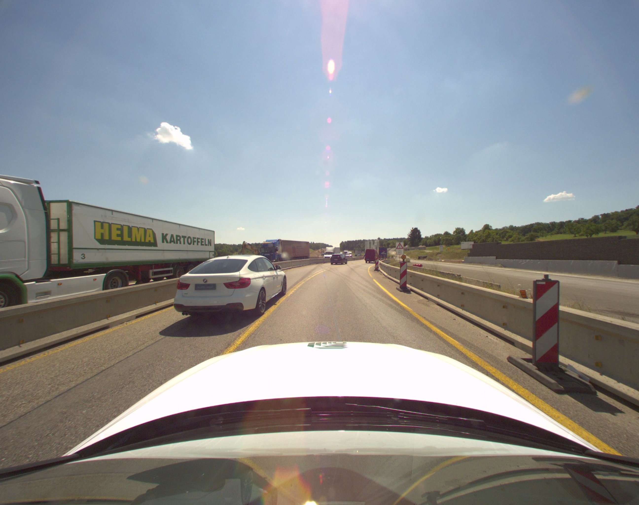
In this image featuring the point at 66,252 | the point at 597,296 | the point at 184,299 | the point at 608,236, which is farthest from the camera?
the point at 608,236

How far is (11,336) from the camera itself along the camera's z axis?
363 cm

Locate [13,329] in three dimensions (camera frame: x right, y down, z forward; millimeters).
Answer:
(-4760, 1185, 3661)

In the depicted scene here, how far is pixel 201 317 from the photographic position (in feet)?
13.4

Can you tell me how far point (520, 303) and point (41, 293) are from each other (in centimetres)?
1442

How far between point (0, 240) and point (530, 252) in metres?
56.4

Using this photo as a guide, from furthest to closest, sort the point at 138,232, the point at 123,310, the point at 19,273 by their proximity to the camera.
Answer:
the point at 138,232 → the point at 19,273 → the point at 123,310

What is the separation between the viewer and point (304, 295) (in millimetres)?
8816

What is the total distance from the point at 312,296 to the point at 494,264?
52427 mm

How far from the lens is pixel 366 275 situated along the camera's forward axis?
16923 millimetres

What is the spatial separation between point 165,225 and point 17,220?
652cm

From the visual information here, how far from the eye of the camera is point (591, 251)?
1254 inches

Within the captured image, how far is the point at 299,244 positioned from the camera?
149 ft

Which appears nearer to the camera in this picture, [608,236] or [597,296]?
[597,296]

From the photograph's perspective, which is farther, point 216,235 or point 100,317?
point 216,235

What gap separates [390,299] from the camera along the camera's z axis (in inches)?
320

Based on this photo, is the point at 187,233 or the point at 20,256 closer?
the point at 20,256

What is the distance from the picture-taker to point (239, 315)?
4584mm

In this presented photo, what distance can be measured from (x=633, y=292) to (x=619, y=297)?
453 centimetres

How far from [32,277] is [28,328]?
16.3ft

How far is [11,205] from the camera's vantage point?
263 inches

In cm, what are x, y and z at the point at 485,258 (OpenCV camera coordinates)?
(3534, 163, 5244)

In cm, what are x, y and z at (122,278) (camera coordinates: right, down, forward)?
(-864, 115, 1025)
